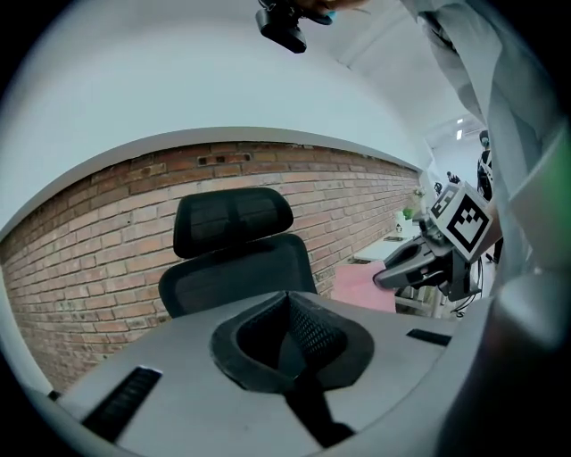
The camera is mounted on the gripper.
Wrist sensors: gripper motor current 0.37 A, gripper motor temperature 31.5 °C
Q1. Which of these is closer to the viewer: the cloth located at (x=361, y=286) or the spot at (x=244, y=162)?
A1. cloth located at (x=361, y=286)

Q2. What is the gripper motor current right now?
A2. The gripper motor current is 0.37 A.

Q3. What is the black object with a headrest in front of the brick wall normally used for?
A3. Sitting on, usually at a desk

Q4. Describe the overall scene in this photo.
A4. A fisheye view shows an indoor room with a white wall above a section of exposed brick, and a black chair with a headrest in front of it. On the right, a gripper-like device with a black and white square marker is near a thin pink item. Part of a person in light clothing also appears along the right side.

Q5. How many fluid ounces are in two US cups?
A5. 16 fluid ounces

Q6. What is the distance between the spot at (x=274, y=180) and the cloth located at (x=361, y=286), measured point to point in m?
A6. 0.587

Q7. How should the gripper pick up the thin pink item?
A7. Pinch it gently near an edge and lift slowly so it doesn't slip or bunch up.

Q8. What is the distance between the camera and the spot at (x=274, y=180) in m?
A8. 0.651

